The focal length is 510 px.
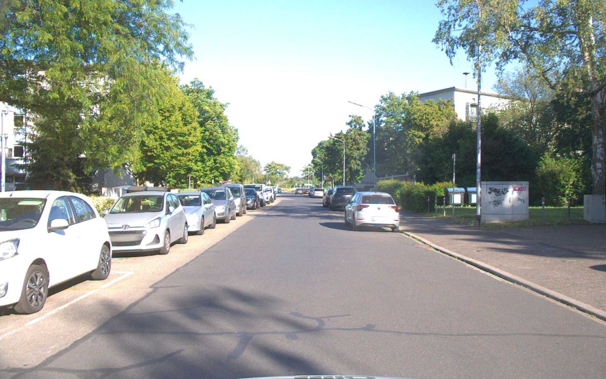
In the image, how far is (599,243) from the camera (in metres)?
13.3

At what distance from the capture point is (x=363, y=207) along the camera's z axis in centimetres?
1880

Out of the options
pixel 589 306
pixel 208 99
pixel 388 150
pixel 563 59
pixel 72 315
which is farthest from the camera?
pixel 388 150

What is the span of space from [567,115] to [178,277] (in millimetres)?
59894

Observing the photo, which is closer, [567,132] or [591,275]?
[591,275]

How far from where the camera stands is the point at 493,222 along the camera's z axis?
19540 millimetres

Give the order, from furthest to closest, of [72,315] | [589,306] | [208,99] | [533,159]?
[208,99] > [533,159] > [589,306] > [72,315]

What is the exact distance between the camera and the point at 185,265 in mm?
10506

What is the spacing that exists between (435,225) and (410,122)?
53.5 meters

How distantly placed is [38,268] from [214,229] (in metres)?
12.8

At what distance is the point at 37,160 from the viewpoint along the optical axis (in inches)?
1626

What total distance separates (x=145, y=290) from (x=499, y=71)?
15079 millimetres

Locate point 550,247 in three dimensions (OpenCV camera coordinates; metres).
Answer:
(6.24, 1.49, 13.09)

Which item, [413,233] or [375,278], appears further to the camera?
[413,233]

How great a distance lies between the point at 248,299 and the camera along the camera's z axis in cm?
711

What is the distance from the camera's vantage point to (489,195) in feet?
65.4

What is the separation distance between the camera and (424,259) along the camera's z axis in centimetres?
1148

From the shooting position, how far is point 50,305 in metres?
6.87

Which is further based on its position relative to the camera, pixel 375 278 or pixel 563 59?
pixel 563 59

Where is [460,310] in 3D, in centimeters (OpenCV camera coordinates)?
(198, 154, 662)

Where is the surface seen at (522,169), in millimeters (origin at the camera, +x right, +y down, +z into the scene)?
(17246, -1338, 40984)

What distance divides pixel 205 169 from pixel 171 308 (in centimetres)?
4270

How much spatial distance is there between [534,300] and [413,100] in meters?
73.9
